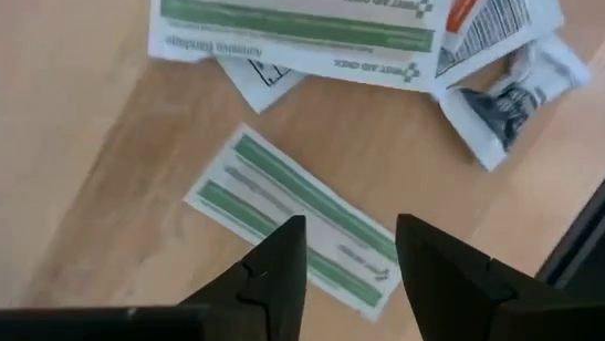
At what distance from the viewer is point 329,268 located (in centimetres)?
13.4

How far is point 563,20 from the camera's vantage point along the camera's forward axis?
115 millimetres

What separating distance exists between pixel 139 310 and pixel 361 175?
100mm

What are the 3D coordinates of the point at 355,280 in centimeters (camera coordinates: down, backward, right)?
(4.2, -13.7, 2.0)

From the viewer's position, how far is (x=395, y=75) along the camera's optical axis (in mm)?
112

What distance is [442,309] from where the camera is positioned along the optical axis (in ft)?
0.248

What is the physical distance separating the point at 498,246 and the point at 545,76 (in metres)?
0.071

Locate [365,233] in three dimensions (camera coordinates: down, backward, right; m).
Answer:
(0.023, -0.134, 0.024)

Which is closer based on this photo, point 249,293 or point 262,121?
point 249,293

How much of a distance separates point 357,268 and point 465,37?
0.293 ft

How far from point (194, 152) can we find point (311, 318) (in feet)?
0.256

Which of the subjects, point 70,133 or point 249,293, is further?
point 70,133

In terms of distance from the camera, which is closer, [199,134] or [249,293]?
[249,293]

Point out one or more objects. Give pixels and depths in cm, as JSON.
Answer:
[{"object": "green-striped strip", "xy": [321, 207], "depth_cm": 12.8}]

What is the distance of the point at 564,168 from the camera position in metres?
0.144

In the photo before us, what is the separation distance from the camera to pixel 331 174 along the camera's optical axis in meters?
0.126

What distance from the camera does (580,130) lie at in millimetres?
140

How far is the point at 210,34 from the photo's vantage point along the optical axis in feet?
0.345
